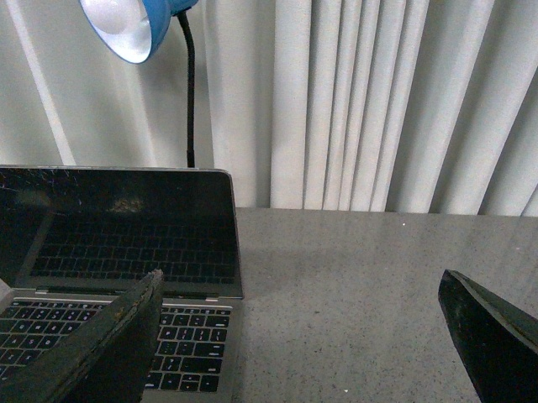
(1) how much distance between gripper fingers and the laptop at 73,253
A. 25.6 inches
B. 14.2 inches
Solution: B. 14.2 inches
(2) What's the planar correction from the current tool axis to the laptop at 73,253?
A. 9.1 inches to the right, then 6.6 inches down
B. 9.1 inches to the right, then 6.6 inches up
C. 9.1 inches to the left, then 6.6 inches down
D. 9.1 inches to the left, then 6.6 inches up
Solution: C. 9.1 inches to the left, then 6.6 inches down
